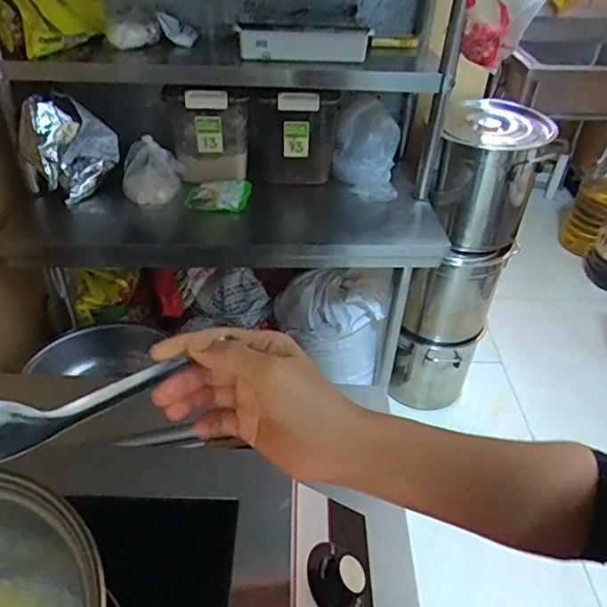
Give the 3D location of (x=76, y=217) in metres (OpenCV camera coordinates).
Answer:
(-0.538, -0.203, 1.245)

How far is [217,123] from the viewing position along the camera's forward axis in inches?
47.77

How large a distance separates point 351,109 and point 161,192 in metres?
0.484

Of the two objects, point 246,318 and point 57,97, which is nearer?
point 57,97

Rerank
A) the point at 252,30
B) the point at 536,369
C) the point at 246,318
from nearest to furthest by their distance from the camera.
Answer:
the point at 252,30, the point at 246,318, the point at 536,369

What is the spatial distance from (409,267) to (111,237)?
2.382ft

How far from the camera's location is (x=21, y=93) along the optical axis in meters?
1.140

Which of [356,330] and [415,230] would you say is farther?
[356,330]

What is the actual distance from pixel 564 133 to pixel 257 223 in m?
1.975

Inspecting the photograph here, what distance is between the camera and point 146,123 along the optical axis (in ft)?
4.184

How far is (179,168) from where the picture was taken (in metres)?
1.254

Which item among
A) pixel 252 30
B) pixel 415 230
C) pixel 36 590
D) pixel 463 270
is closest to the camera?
pixel 36 590

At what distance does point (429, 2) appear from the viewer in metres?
1.220

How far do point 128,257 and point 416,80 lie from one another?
2.377 ft

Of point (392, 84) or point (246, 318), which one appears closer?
point (392, 84)

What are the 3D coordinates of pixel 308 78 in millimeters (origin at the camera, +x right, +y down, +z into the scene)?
(11, -490, 1149)

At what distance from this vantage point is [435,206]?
1335 mm

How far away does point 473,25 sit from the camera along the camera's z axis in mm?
1050

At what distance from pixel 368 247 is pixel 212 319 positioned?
535 mm

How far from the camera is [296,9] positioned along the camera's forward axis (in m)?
1.252

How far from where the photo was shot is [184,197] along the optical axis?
127.5 cm

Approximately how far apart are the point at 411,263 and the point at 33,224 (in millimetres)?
889

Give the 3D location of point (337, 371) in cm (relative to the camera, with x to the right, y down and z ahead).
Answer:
(9.3, 18.6, 143.4)
